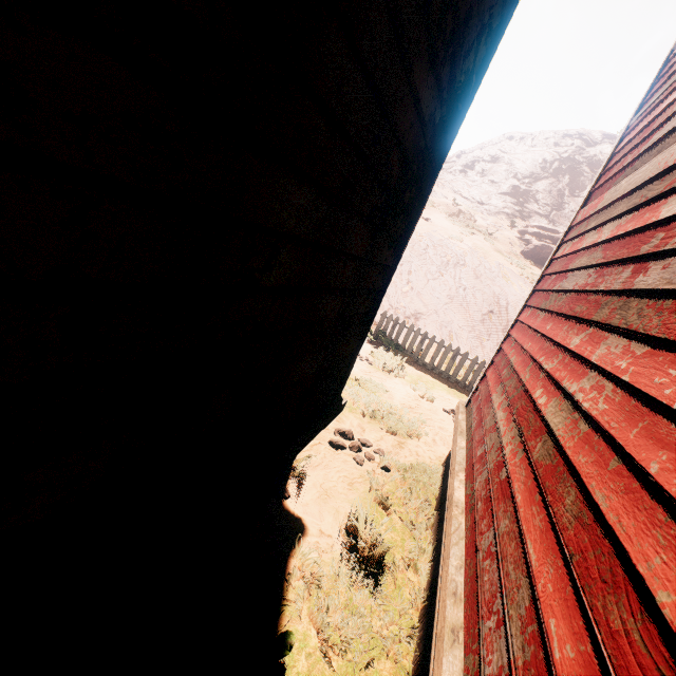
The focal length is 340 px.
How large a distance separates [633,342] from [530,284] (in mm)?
16338

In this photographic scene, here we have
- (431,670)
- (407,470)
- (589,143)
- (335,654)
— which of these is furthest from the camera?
(589,143)

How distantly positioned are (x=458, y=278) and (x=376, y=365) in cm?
788

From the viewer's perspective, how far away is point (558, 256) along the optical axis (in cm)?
409

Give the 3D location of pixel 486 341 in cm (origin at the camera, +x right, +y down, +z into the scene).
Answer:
(557, 14, 1269)

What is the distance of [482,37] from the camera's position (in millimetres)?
2293

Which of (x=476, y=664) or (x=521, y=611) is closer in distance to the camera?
(x=521, y=611)

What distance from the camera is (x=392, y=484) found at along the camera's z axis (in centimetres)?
435

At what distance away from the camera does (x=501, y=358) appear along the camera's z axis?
435cm

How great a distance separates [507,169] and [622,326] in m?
38.4

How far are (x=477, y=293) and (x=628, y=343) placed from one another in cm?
1335

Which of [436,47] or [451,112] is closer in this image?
[436,47]

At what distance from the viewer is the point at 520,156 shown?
3469cm

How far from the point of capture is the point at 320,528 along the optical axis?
3.26m

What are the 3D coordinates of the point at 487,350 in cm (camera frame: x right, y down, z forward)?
(550, 45, 1245)

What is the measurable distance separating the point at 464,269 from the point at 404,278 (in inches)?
122

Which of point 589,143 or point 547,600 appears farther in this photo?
point 589,143

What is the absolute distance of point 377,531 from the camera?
127 inches

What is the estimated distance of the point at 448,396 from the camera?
8.62 meters

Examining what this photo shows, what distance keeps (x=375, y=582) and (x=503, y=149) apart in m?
43.4

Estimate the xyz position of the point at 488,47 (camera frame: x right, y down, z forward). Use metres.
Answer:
(1.11, -2.15, 2.49)

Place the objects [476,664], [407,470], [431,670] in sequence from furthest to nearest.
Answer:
[407,470] > [431,670] > [476,664]

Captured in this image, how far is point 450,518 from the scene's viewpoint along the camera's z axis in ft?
8.40
